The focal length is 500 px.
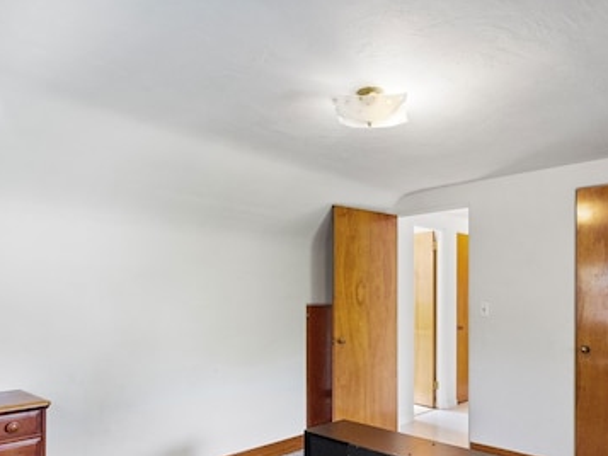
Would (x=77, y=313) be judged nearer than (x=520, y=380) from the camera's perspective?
Yes

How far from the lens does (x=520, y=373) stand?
12.1 feet

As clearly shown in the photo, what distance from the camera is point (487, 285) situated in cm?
396

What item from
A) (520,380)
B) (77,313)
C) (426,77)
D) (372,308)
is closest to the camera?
(426,77)

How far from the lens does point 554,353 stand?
3.52 m

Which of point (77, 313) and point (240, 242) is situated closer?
point (77, 313)

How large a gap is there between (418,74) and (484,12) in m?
0.50

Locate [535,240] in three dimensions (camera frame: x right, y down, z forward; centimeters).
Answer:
(178, 10, 372)

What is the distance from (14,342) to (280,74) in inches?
81.9

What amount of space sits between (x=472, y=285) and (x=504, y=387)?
0.86 m

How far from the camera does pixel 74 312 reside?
3099 millimetres

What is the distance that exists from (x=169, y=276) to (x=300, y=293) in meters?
1.22

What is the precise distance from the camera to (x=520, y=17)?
5.60 ft

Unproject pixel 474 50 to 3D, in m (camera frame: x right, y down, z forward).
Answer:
(0.65, -0.67, 1.94)

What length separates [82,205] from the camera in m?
3.12

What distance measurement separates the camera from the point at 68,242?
3111mm

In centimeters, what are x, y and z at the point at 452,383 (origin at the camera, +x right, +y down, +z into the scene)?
(177, 186, 571)

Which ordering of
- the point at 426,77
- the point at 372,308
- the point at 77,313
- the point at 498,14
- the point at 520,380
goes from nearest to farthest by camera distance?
1. the point at 498,14
2. the point at 426,77
3. the point at 77,313
4. the point at 520,380
5. the point at 372,308

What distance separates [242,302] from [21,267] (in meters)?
1.52

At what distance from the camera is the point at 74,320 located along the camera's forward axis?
3.09 meters

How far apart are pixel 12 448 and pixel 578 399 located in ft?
11.4

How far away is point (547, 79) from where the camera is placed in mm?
2176

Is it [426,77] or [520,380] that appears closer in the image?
[426,77]
